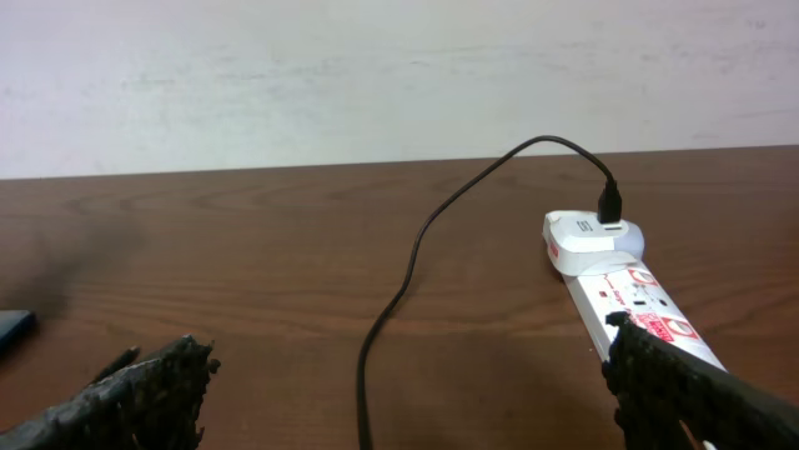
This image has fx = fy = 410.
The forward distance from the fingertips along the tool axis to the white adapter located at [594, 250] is 21 cm.
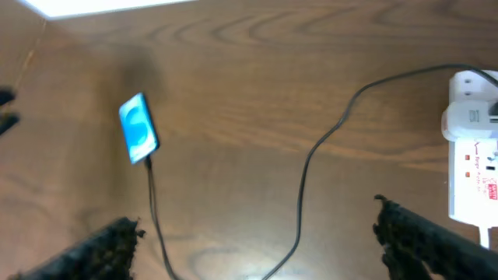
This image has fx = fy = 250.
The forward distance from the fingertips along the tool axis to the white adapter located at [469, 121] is 22 cm.
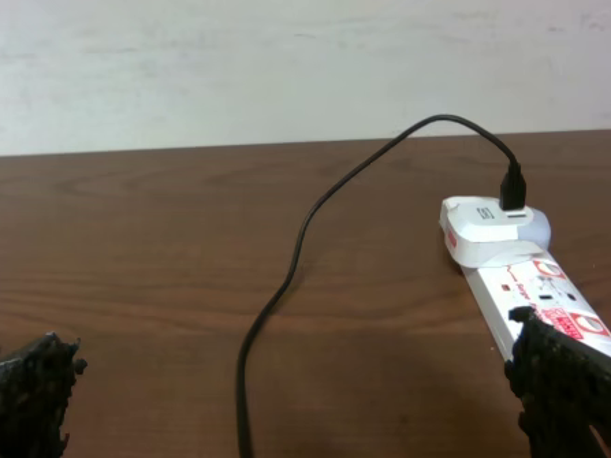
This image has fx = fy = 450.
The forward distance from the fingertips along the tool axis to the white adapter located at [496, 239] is 21 cm.
